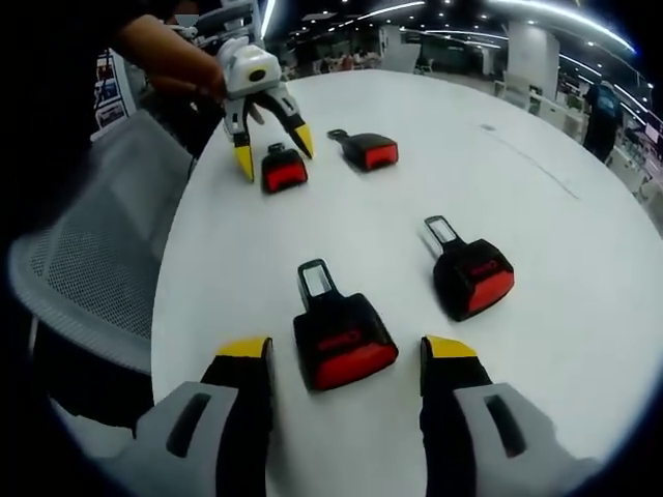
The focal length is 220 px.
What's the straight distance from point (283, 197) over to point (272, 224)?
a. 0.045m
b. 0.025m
a
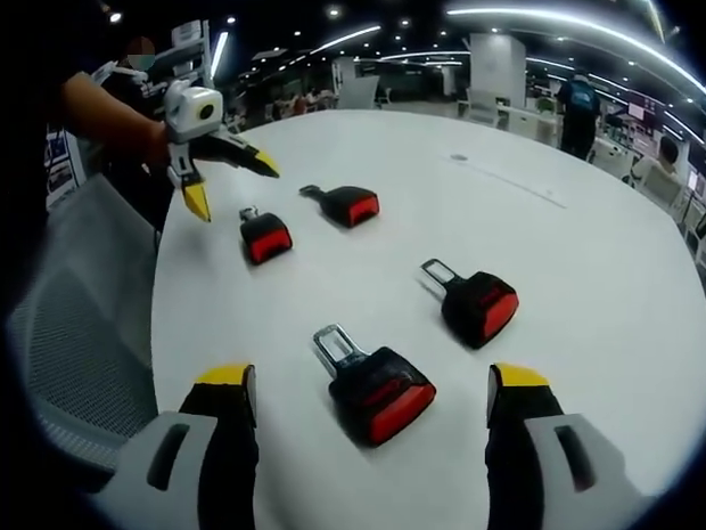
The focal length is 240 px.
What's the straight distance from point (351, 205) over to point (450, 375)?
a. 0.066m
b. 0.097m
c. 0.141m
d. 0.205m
d
